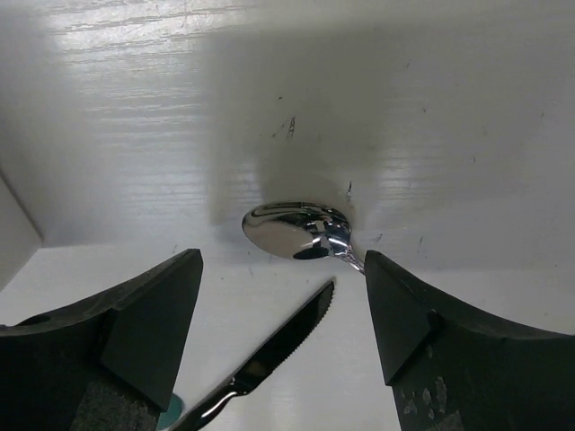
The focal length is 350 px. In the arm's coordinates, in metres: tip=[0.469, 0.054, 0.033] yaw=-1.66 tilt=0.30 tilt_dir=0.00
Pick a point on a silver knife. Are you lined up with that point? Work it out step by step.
Silver knife: at (294, 331)
Spot straight below the gripper: (281, 258)
Gap right in the picture ≈ 0.005 m
Gap up in the picture ≈ -0.069 m
Picture right, in the arm's axes = (cos(yaw), sin(yaw)) = (cos(-1.66), sin(-1.66)) = (-0.089, -0.996)
Picture up, in the arm's axes = (-sin(yaw), cos(yaw)) = (0.996, -0.089)
Move = gap right · picture right + gap up · picture up = 0.005 · (-0.089, -0.996) + (-0.069) · (0.996, -0.089) = (-0.069, 0.001) m
Target = tip + move = (0.469, 0.054) + (-0.069, 0.001) = (0.400, 0.055) m
Length of the move = √((-0.069)² + 0.001²) = 0.069 m
Lined up (within 0.02 m)? 0.069 ≥ 0.02, so no
